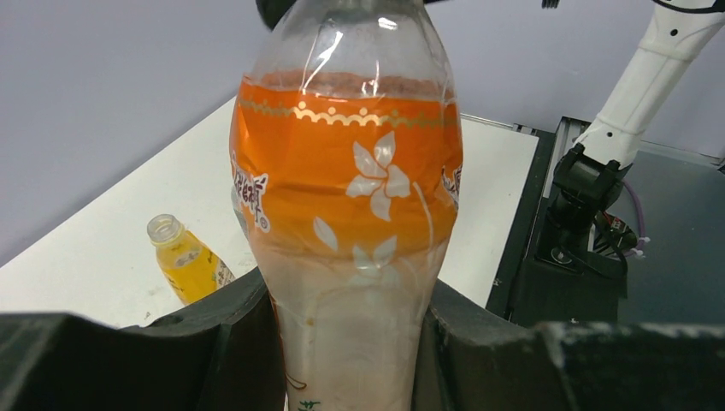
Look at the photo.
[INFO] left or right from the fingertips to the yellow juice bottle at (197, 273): left
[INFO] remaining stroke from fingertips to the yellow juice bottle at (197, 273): 0.11 m
